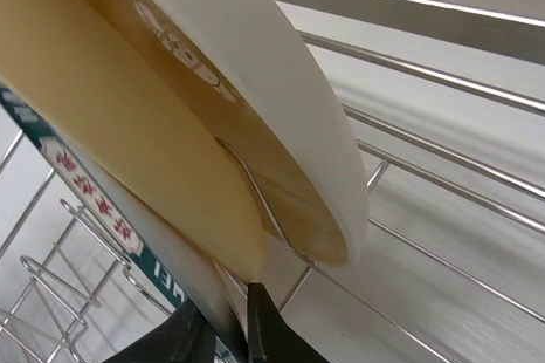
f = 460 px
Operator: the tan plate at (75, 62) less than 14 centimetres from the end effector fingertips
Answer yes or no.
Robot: yes
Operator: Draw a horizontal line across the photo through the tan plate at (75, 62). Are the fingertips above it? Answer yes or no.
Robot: no
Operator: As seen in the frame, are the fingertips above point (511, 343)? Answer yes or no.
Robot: yes
